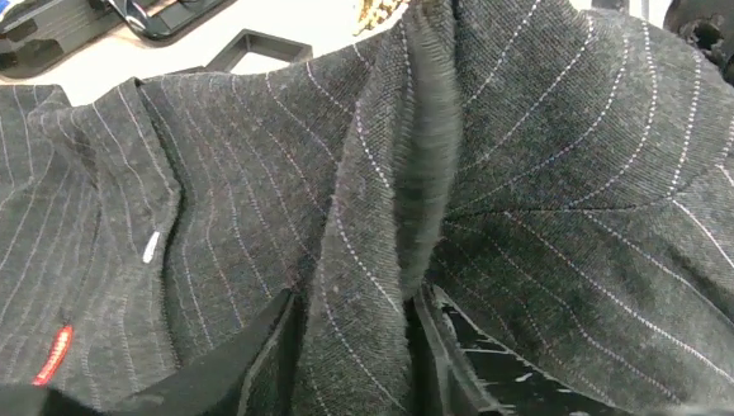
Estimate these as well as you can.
How far is the point at 506,357 located from the point at 355,260?
A: 1.3 inches B: 1.9 inches

A

Which of the point at 639,244 and the point at 506,357 is the camera farther from?
A: the point at 639,244 B: the point at 506,357

A

Checking: how far is the point at 355,260 from my camera right now?
A: 5.8 inches B: 4.1 inches

B

If I'm looking through this camera, how far away is the point at 661,198?
A: 1.8 inches B: 2.9 inches C: 4.5 inches

C

Which is further into the scene, the point at 244,374 or the point at 539,223?
A: the point at 539,223 B: the point at 244,374

A

What's the distance to the point at 571,232 from the camera position?
A: 8.6 inches B: 4.7 inches

B

